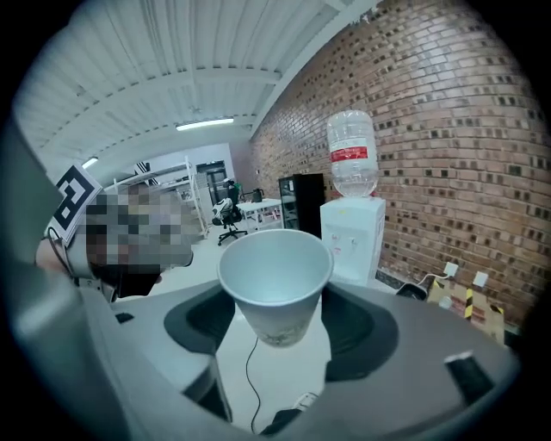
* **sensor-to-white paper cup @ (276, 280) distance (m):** 0.10
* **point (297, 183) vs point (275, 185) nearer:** point (297, 183)
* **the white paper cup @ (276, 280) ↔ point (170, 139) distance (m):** 4.14
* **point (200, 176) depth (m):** 3.56
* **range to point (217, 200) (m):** 3.99
